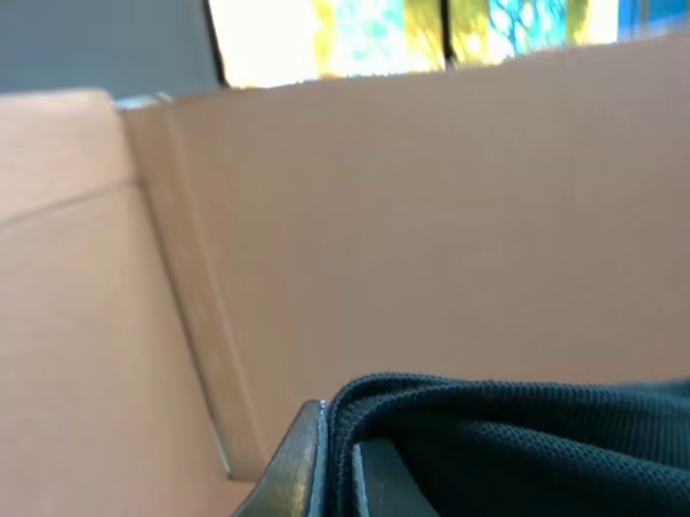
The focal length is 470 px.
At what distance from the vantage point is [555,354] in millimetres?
683

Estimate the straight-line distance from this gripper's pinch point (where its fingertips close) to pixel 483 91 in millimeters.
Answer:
548

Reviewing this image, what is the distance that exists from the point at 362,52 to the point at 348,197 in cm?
249.3

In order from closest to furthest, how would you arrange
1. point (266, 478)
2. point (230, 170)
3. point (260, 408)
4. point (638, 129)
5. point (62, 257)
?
point (266, 478) → point (638, 129) → point (62, 257) → point (230, 170) → point (260, 408)

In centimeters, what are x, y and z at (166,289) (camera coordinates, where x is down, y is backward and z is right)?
(5.5, -83.4, -32.0)

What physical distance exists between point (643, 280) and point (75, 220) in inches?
30.29

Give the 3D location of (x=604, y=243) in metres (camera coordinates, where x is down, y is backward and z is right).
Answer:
(-0.020, -0.599, 0.334)

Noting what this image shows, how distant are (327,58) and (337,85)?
2.498 metres

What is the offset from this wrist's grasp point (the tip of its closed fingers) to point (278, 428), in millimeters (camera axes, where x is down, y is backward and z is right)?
(295, -806, -128)

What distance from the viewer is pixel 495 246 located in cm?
63.5

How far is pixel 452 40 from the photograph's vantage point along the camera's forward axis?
277.1 centimetres

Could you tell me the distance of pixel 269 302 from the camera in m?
0.777

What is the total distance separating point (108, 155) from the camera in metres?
0.705

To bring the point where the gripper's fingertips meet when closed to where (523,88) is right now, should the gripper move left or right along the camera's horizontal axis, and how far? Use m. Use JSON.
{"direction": "right", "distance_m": 0.212}

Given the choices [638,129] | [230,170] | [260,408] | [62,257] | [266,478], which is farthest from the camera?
[260,408]

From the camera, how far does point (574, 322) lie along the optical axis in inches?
25.79

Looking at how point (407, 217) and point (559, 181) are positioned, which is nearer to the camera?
point (559, 181)

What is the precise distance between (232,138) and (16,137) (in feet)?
0.868

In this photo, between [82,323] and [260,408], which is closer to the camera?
[82,323]

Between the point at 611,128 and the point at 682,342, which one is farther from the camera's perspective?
the point at 682,342

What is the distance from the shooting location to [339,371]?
2.622 ft

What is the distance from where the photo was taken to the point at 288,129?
2.124 feet

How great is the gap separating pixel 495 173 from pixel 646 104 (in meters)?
0.177

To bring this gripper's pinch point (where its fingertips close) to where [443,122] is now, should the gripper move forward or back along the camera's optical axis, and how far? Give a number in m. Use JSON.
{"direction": "forward", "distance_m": 0.491}

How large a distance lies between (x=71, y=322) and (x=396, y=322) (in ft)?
1.524

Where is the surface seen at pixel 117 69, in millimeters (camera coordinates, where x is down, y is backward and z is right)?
(-1125, -2754, -1355)

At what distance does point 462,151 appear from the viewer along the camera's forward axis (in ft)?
1.951
